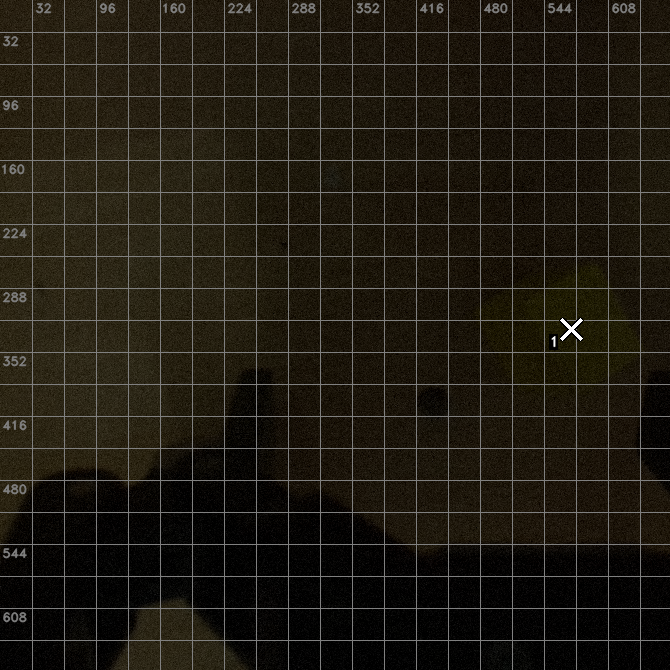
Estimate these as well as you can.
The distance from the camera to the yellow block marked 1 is 0.166 meters.
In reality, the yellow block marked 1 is 0.035 meters wide.
